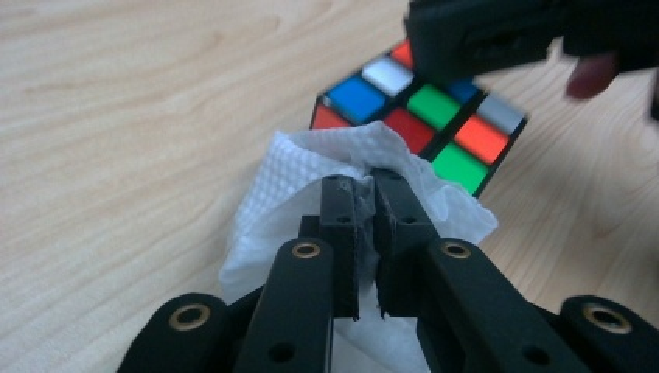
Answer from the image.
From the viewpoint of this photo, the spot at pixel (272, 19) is 218 mm away.
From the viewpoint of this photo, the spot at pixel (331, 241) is 72 mm away.
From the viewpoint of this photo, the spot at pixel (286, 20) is 221 mm away.
